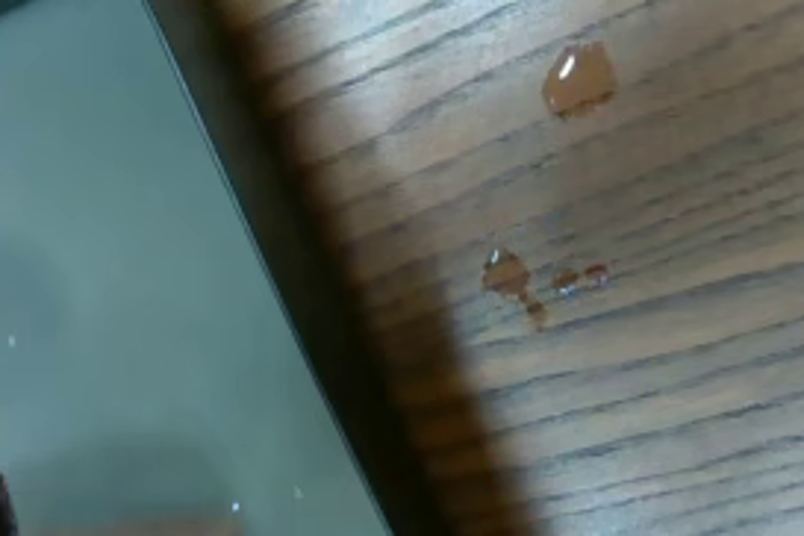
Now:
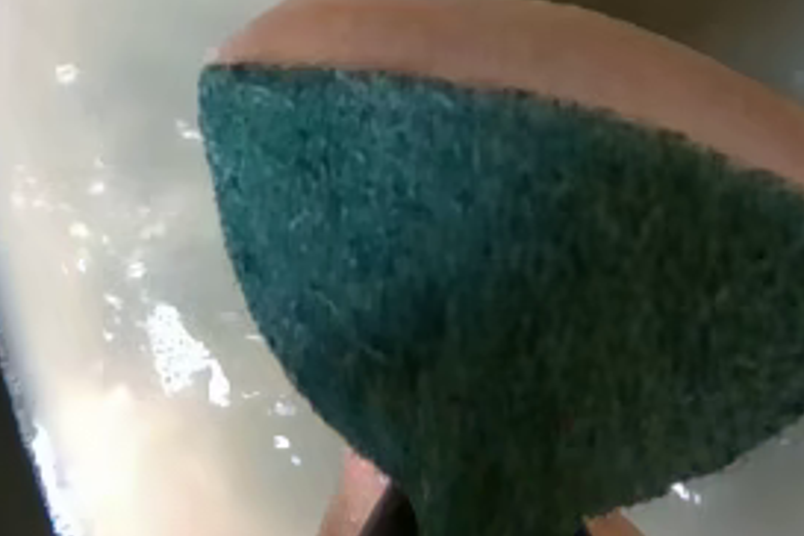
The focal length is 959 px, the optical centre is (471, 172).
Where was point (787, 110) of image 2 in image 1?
[223, 508]
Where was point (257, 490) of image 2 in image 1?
out of view
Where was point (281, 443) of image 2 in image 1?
out of view
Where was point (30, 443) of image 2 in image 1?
out of view
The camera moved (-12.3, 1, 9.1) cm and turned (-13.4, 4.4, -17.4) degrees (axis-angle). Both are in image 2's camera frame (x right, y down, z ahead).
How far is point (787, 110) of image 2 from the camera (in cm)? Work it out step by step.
Same point in image 1: (223, 508)
Lens distortion: small
With the camera's turn undone = (223, 508) rotated by (13.4, -4.4, 17.4) degrees = (101, 183)
Parallax in x = 101 - 787 = -686 px
Pixels from centre = 101 - 471 = -370 px
Depth = (focal length * move right - pixels from centre * move ahead) / parallax = (959 * (-12.3) - (-370) * 9.1) / (-686) = (-11795.7 - (-3367)) / (-686) = -8428.7 / (-686) = 12.3 cm
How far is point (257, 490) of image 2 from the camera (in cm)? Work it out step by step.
Same point in image 1: out of view, so can't triangulate
Estimated depth ≈ 16.7 cm
